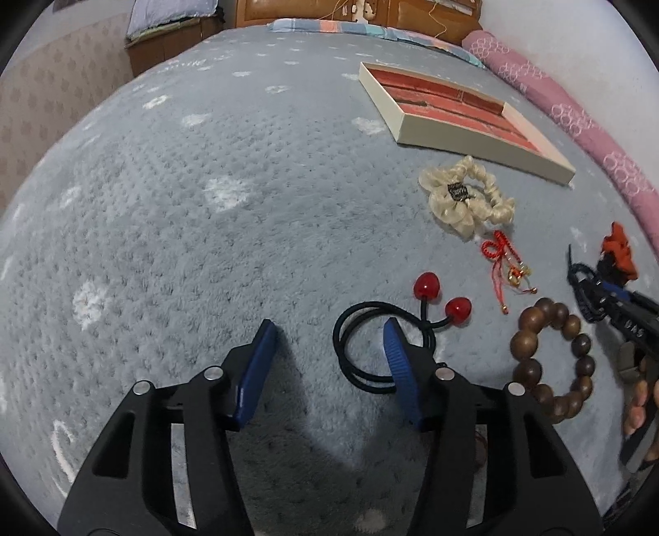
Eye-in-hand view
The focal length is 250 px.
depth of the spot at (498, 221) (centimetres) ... 16
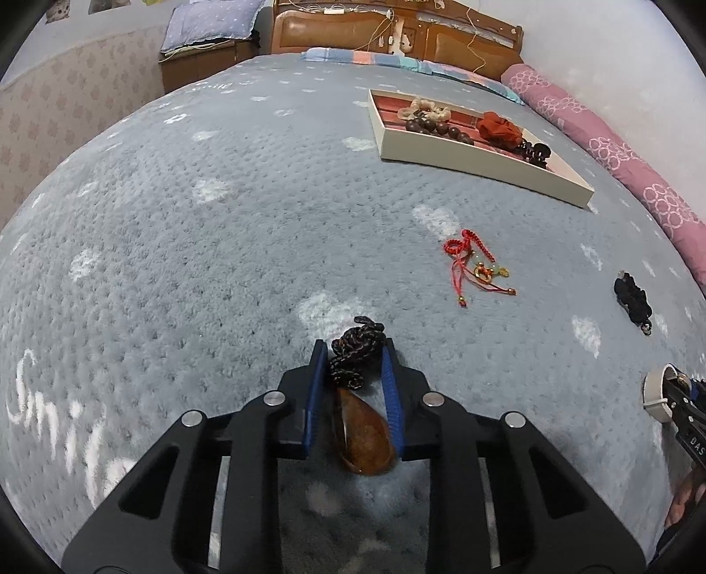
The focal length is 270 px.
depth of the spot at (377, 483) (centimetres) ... 9
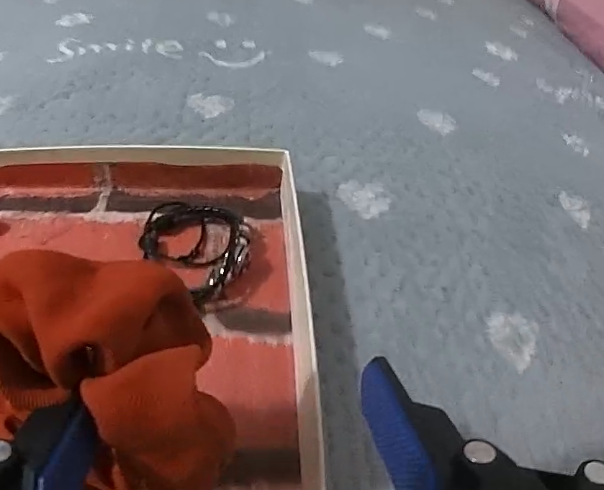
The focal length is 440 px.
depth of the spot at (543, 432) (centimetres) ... 21
